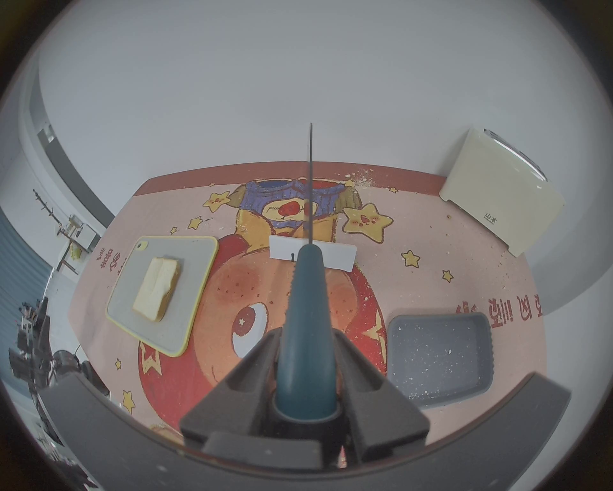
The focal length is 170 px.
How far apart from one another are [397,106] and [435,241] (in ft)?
0.90

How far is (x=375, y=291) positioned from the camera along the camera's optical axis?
0.665 feet

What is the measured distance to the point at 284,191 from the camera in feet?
1.08

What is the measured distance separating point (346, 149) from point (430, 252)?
0.934 feet

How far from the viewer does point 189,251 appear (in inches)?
10.19

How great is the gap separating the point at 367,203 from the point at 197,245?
1.040 ft

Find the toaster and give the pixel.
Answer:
(504, 192)

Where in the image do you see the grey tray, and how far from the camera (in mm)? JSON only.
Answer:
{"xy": [440, 358], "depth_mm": 141}

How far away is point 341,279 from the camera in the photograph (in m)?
0.22

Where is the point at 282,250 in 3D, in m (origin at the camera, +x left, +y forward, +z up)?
(0.032, 0.225, -0.007)

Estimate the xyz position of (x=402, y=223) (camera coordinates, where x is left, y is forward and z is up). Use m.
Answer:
(-0.165, 0.260, 0.037)

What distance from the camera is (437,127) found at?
248mm

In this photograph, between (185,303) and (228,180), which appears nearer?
(185,303)

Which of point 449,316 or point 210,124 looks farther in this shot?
point 210,124

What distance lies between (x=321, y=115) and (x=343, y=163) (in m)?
0.12

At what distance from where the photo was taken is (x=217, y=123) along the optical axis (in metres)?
0.33

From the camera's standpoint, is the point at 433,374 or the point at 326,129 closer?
the point at 433,374

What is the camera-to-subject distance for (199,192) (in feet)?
1.20

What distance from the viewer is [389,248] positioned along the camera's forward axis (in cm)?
23.6
